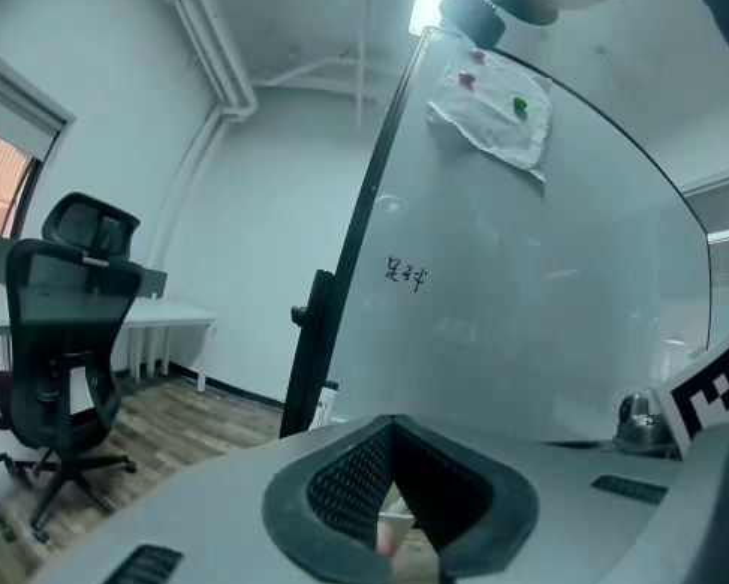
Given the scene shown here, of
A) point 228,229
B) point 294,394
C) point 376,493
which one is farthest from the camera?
point 228,229

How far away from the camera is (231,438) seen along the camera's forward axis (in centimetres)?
135.8

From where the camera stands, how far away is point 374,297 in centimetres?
25.7

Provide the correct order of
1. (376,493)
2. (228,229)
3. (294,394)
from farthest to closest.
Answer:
1. (228,229)
2. (294,394)
3. (376,493)

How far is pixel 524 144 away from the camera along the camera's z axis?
26.9 centimetres

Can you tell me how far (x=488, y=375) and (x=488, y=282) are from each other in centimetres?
11.9

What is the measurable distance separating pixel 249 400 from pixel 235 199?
6.236 ft

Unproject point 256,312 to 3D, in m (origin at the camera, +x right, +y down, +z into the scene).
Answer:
(-0.960, 0.172, 1.940)

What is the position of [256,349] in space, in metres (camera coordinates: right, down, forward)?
(-0.975, 0.506, 1.926)

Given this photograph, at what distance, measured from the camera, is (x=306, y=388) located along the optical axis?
0.791 ft

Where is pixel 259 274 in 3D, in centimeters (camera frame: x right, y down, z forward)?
(-93.2, -15.7, 195.3)

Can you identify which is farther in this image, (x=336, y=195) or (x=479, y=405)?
(x=336, y=195)

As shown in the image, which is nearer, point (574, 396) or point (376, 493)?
point (376, 493)

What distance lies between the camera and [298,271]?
196.0 cm

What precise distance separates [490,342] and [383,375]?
139mm

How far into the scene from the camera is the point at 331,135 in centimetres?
204.0

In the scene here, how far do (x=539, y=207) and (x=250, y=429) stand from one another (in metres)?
2.10

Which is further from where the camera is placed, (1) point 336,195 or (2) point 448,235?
(1) point 336,195

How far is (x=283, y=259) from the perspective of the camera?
1963mm

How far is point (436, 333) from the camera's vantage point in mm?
252

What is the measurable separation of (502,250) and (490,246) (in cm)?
1.8

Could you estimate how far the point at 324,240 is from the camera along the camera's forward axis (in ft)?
6.49

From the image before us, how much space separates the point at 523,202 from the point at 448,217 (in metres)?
0.12
